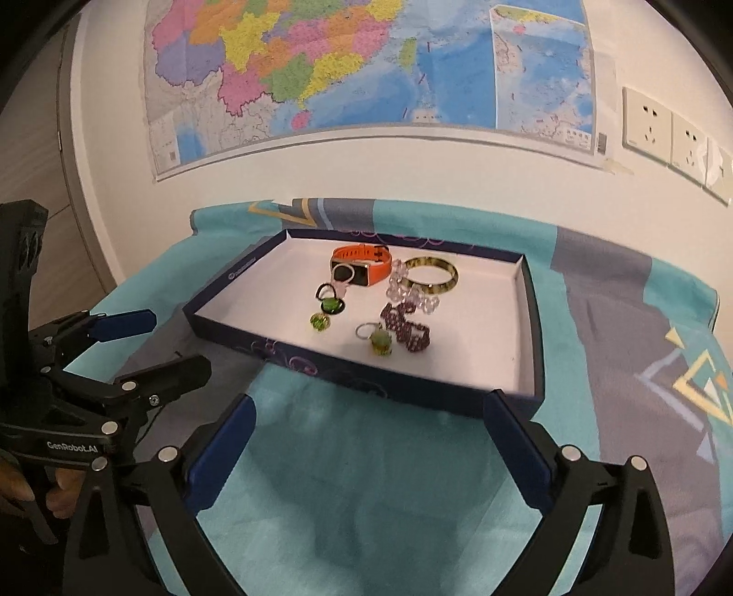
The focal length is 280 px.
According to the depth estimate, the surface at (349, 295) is 0.27 metres from the camera.
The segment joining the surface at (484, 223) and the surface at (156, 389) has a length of 0.37 metres.
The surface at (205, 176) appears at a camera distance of 0.46 metres.
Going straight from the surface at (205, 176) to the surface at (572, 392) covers 0.67 metres.
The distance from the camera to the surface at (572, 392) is 0.16 metres.
